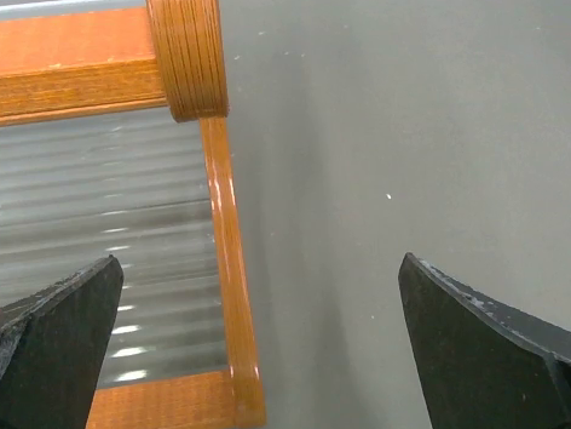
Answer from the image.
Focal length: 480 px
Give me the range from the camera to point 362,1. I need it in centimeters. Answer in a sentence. It's 33.7 centimeters away.
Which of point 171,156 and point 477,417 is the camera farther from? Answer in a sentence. Point 171,156 is more distant.
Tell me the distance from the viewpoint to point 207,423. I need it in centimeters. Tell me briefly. Close to 17.6 centimeters.
